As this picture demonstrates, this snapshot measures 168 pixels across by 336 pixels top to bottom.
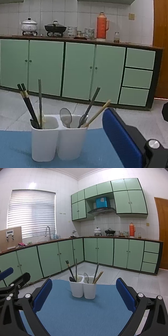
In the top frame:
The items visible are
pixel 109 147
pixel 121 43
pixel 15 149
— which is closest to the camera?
pixel 15 149

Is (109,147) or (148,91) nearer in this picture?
(109,147)

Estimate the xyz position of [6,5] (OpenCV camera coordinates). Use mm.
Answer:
(-1268, -1340, 2331)

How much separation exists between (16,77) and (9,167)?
1897 mm

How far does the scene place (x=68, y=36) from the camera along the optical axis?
2.130 m

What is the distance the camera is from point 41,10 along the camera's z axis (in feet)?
7.573

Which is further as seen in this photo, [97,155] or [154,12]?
[154,12]

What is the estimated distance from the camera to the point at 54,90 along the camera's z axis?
208.1 centimetres

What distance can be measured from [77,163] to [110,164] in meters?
0.100

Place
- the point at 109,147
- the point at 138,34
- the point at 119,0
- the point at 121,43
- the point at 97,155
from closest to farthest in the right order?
the point at 97,155, the point at 109,147, the point at 121,43, the point at 119,0, the point at 138,34

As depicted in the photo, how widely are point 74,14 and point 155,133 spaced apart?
1.913 m

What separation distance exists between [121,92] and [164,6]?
1.464 meters

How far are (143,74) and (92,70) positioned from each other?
0.620 m

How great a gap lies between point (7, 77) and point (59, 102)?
81.9 cm

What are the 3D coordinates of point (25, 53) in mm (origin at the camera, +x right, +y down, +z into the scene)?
(-735, -389, 1977)

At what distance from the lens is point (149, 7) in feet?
7.028

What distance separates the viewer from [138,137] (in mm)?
93

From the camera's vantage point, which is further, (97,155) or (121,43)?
(121,43)

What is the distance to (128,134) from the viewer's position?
95mm

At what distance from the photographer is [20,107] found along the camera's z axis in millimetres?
1762

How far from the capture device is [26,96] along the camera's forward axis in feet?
1.334

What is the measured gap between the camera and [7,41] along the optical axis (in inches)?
77.17

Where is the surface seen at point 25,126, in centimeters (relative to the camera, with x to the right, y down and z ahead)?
(-51.2, 40.1, 141.1)
